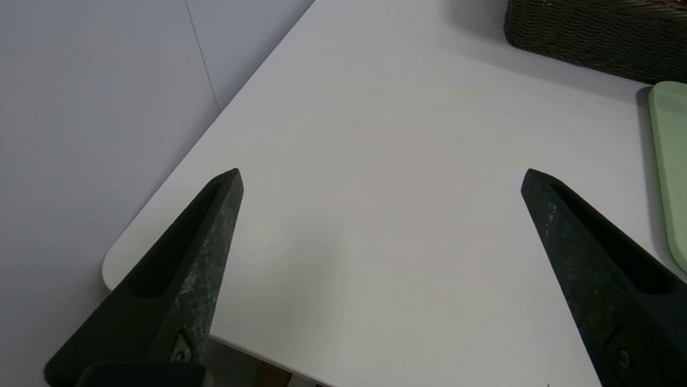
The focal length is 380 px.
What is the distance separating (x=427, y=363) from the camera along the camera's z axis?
10.23 inches

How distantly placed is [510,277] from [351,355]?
140mm

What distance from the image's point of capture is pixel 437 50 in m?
0.452

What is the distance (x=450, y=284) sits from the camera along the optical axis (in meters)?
0.292

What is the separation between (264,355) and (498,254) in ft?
0.649

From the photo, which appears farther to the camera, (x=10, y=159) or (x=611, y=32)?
(x=611, y=32)

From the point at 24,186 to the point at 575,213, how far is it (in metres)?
0.279

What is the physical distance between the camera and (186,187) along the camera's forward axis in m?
0.328

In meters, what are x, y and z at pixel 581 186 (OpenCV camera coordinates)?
(0.227, -0.006, 0.350)

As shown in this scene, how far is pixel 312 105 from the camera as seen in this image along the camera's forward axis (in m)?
0.390

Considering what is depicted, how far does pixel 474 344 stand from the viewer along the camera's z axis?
268mm

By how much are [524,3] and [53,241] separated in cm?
48.8

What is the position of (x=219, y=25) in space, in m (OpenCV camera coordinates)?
(-0.116, -0.156, 0.349)

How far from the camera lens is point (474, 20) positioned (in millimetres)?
494

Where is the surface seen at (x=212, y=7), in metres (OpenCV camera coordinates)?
(-0.116, -0.165, 0.332)

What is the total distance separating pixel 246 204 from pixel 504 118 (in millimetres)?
279

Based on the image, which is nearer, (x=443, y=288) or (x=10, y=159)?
(x=10, y=159)

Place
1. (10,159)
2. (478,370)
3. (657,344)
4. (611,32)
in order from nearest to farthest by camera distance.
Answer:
(657,344)
(10,159)
(478,370)
(611,32)

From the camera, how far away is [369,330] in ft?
0.885

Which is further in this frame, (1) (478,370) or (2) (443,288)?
(2) (443,288)

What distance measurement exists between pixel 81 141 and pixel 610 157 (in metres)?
0.460

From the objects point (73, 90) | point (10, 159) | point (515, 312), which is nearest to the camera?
point (10, 159)

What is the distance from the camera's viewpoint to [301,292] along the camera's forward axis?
28.3cm
